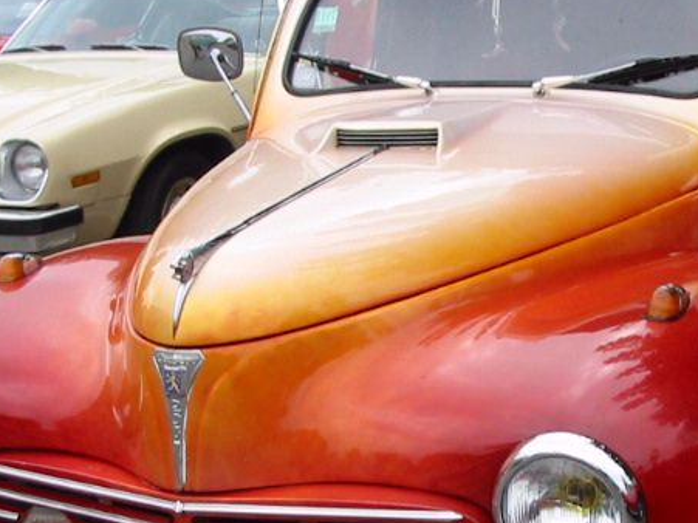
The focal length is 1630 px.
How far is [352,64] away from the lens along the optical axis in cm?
454

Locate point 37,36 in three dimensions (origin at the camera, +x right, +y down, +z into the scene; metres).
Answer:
(-1.66, -1.20, 8.93)

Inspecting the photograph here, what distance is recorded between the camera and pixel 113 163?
7237mm

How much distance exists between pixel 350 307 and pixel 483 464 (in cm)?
50

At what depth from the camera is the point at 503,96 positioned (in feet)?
13.7

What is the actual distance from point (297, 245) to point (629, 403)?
816 millimetres

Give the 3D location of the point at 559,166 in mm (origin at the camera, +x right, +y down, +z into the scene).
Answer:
(475, -214, 3674)

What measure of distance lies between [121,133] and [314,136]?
10.7ft

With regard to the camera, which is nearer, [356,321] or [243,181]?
[356,321]

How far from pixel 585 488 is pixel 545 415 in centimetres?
15

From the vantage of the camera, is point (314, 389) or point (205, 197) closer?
point (314, 389)

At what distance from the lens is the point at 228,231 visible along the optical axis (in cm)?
350

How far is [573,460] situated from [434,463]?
0.25 m

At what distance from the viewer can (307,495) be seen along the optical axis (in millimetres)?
2945

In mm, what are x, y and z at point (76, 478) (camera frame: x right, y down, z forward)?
(-527, 421, 3150)

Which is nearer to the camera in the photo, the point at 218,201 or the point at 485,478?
the point at 485,478

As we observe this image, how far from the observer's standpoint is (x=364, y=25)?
15.1ft

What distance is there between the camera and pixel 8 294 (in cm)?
374

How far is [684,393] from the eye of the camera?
295 cm

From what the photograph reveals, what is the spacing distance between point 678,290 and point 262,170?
4.03 ft

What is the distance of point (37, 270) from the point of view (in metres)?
3.90
